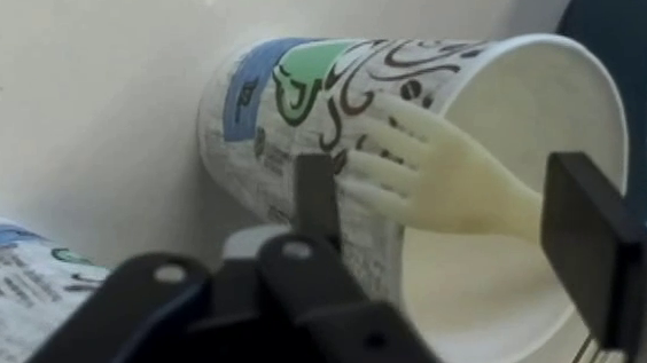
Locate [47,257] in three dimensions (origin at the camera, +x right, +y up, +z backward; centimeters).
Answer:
(-6.5, -1.8, -20.0)

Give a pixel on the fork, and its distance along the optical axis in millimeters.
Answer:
[468,190], 187 millimeters

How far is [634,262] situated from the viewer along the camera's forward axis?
0.136 metres

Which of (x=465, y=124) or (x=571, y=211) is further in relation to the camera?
(x=465, y=124)

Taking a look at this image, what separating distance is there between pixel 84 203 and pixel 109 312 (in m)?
0.159

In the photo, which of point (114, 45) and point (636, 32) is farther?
point (636, 32)

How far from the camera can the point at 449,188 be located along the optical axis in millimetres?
186

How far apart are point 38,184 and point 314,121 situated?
0.092 metres

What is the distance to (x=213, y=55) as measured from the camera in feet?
0.909

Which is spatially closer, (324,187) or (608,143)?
(324,187)

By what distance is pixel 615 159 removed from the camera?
23.7cm

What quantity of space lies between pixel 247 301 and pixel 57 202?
15.2 centimetres

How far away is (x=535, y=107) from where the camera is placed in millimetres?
218

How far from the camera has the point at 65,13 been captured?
242 mm

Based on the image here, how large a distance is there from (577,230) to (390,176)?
1.84 inches

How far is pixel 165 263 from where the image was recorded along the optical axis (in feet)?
0.394

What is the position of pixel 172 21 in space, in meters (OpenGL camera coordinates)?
(-0.048, 0.051, -0.264)

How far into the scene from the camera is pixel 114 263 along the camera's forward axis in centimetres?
27.5

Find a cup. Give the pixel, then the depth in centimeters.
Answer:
[290,110], 22.4 centimeters
